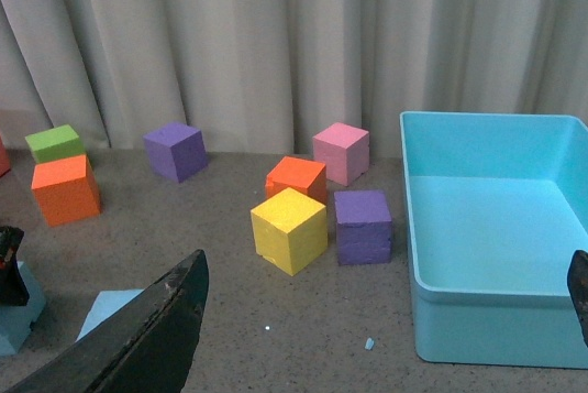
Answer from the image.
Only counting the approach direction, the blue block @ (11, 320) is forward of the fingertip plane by 19 centimeters.
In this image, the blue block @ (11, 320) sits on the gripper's left.
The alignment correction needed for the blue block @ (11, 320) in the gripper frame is 31 centimeters left and 25 centimeters down.
